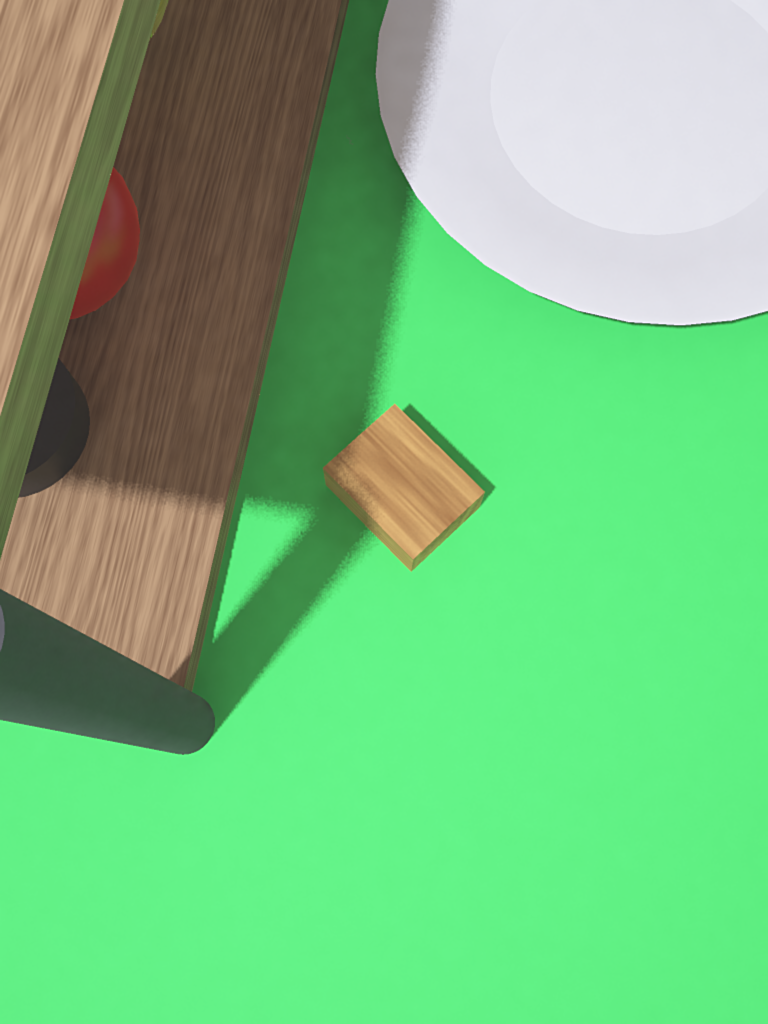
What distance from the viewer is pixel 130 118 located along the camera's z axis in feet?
1.346

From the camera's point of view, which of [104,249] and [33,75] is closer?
[33,75]

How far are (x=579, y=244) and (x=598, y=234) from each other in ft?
0.037

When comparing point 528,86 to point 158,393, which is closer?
point 158,393

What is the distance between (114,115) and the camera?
7.72 inches

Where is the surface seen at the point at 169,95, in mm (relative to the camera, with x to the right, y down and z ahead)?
(-87, -169, 413)

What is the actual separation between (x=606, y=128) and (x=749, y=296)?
0.097m

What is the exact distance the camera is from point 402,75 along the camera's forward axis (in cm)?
41.4

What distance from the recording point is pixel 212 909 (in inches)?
13.66

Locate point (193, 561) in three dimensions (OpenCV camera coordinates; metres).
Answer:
(-0.068, 0.018, 0.362)

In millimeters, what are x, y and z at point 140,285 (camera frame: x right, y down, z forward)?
(-93, -87, 391)

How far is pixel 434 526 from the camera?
361mm

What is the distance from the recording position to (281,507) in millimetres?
385

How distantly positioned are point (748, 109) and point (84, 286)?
11.08 inches

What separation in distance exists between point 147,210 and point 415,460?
14.7 cm

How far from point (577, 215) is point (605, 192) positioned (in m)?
0.016

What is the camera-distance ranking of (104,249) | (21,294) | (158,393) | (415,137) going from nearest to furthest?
(21,294) → (104,249) → (158,393) → (415,137)

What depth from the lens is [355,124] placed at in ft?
1.407

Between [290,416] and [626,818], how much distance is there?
7.53 inches

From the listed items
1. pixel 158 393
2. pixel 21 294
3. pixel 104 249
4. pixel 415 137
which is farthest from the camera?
pixel 415 137

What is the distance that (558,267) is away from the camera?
394 millimetres

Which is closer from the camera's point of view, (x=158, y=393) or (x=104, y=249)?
(x=104, y=249)

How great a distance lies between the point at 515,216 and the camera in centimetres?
40.6
